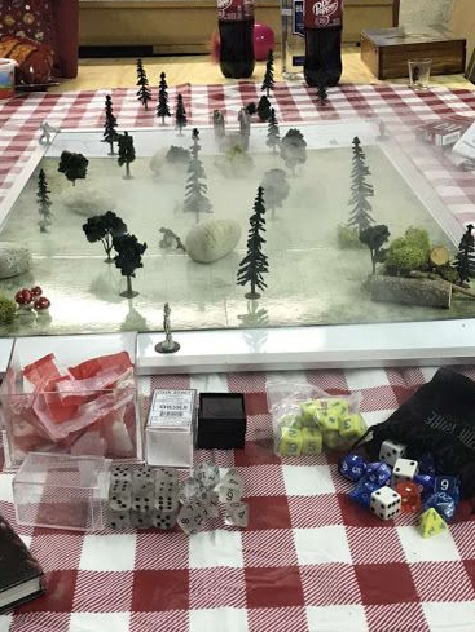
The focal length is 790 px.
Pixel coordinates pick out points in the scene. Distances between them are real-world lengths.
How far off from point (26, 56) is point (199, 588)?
5.88 ft

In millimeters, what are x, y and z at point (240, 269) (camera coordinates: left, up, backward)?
(-4, 65, -1107)

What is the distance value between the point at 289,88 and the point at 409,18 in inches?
49.6

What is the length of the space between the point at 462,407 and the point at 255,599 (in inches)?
12.1

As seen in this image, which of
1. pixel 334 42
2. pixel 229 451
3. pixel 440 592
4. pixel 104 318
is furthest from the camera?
pixel 334 42

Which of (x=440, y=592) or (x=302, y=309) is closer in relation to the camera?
(x=440, y=592)

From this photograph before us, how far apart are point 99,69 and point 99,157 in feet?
3.09

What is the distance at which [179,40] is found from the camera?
246 centimetres

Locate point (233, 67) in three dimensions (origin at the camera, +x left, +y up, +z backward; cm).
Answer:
(1, 69, -218)

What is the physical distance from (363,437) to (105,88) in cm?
161

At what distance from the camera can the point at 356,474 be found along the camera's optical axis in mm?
754

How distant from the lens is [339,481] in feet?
2.50

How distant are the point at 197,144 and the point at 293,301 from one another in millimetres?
547

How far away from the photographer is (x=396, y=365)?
0.92 metres

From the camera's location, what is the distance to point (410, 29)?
2248 mm

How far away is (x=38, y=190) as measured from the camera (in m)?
1.37

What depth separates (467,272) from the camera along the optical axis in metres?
1.05

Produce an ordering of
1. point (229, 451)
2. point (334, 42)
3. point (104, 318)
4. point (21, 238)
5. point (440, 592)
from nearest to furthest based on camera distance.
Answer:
1. point (440, 592)
2. point (229, 451)
3. point (104, 318)
4. point (21, 238)
5. point (334, 42)

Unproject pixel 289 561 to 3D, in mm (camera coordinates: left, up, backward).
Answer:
(-44, -210, -681)

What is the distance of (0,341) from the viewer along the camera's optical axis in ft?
3.20

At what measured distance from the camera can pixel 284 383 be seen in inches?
35.4

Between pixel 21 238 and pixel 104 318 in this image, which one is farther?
pixel 21 238
